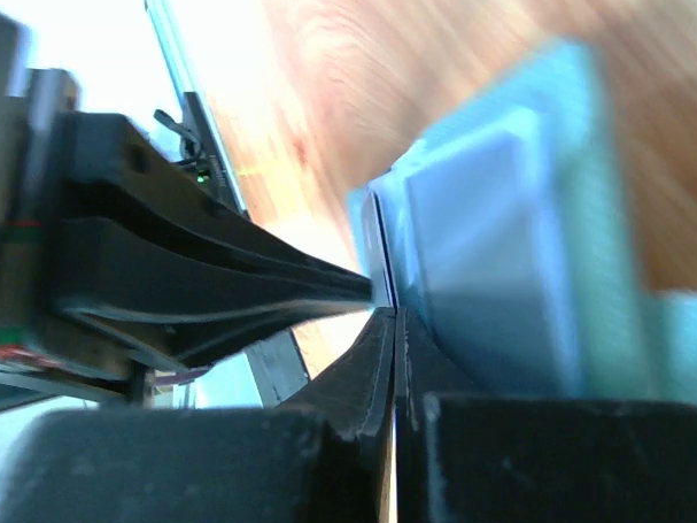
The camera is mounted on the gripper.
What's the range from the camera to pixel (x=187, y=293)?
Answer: 141 mm.
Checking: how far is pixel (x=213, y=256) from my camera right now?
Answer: 157 mm.
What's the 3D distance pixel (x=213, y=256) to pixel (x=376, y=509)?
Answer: 111 mm.
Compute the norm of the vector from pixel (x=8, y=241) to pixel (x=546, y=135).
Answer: 123 mm.
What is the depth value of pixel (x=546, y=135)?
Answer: 110 mm.
